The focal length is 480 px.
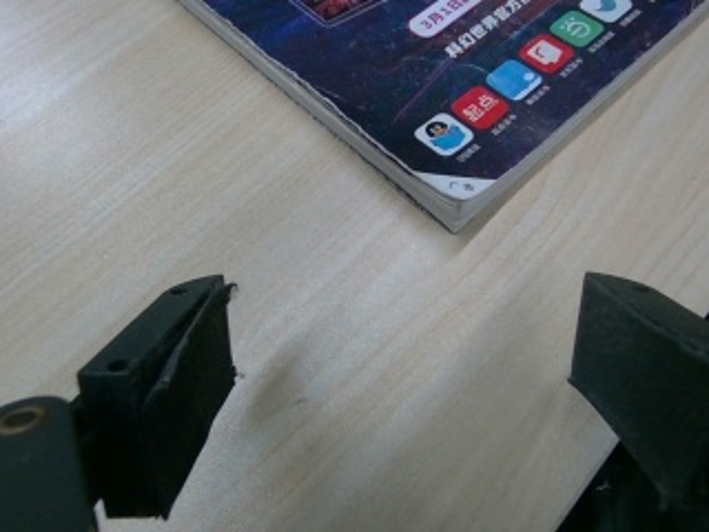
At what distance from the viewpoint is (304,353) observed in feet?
0.388

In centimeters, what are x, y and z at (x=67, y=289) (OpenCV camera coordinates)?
(-7.8, 0.6, 13.1)

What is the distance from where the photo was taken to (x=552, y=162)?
13.5 cm

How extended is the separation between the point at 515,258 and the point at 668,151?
5.7 centimetres

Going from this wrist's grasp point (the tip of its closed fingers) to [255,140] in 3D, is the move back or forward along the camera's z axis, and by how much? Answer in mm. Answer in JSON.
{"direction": "forward", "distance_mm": 33}

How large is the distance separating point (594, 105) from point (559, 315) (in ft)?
0.210

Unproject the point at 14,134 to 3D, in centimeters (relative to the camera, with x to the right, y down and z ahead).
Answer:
(-10.9, -4.2, 15.6)

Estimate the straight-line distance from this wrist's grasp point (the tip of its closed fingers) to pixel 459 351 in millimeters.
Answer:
19

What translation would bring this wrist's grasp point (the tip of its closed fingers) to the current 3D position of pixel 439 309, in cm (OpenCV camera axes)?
(0.9, 0.3, 0.7)

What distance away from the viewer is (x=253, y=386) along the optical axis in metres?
0.116

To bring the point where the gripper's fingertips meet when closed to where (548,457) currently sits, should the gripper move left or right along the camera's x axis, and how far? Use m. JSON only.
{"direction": "right", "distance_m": 0.030}

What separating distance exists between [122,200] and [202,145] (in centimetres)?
2.8

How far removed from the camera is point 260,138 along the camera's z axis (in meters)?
0.147

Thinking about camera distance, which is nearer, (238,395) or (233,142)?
(238,395)

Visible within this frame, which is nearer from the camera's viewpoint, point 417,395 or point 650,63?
point 417,395

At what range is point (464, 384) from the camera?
112mm

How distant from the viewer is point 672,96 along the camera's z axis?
0.141 meters

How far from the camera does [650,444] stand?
7.3 cm

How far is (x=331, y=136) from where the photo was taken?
145mm

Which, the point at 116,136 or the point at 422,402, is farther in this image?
the point at 116,136

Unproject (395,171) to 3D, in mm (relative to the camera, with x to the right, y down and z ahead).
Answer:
(11, -26, 131)

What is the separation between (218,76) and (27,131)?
0.208 feet

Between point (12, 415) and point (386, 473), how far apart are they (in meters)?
0.072

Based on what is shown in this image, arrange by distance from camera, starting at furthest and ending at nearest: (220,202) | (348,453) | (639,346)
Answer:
(220,202) > (348,453) > (639,346)

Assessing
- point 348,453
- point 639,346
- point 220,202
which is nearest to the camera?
point 639,346

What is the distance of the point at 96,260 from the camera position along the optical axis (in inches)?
5.28

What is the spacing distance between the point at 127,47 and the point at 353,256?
11.5 cm
